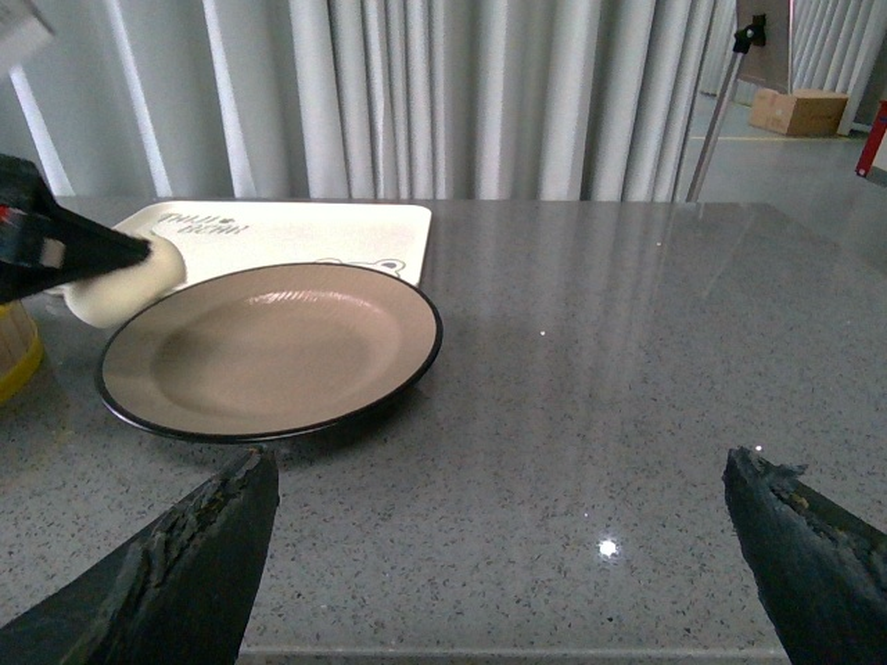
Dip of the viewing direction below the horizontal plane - 30°
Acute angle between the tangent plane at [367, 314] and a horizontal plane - 36°
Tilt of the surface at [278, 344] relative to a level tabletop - 6°
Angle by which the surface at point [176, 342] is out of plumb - 53°
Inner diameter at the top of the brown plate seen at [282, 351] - 8 in
